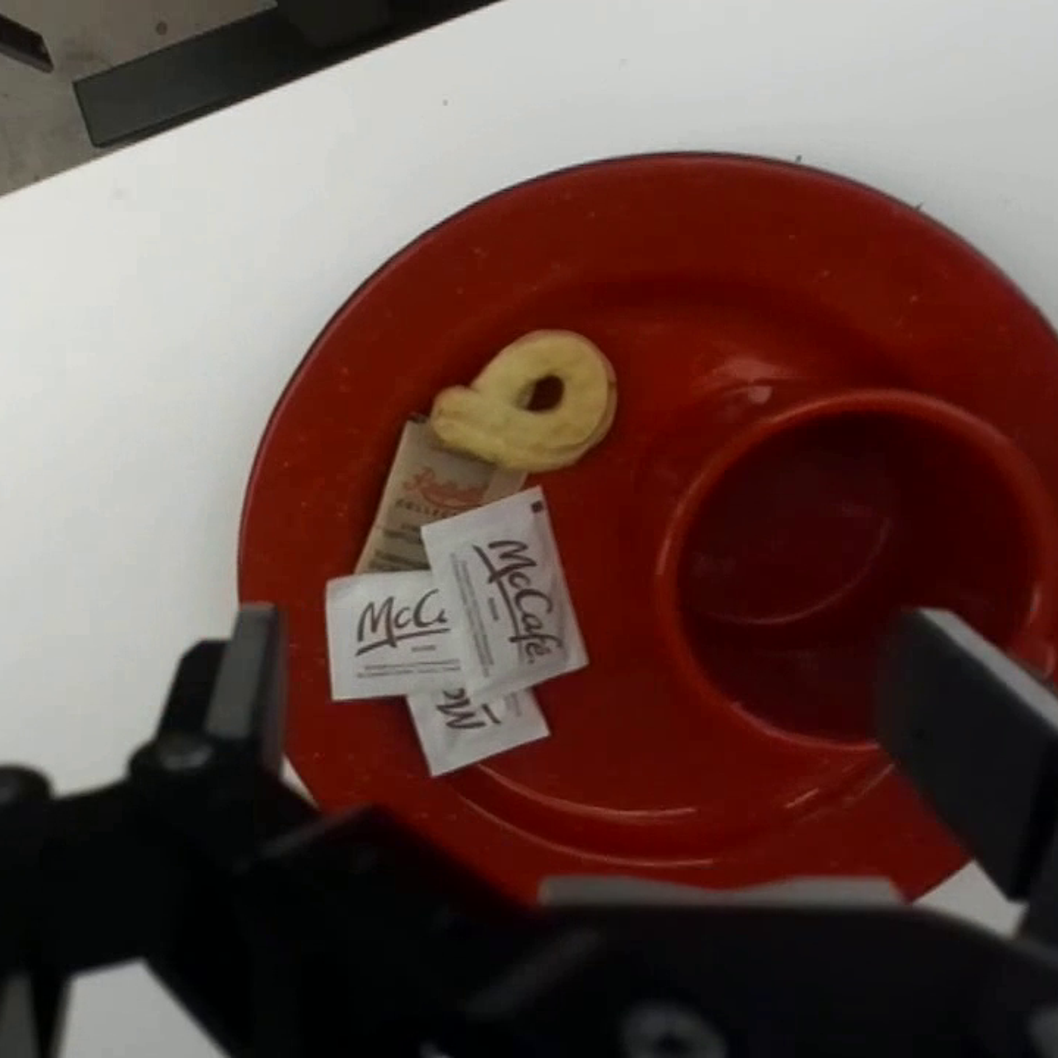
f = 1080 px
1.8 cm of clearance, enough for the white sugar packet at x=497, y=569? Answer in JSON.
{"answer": false}
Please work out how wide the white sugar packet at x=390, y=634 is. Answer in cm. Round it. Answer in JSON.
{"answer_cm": 4}
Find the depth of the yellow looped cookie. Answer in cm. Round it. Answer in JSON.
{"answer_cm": 33}
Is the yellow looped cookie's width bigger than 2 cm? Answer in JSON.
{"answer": true}
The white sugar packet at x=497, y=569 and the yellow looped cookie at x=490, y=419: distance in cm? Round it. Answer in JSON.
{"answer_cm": 5}
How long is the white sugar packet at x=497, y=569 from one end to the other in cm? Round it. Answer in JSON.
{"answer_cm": 6}
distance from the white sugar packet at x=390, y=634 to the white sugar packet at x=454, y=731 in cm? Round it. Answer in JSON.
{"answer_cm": 4}
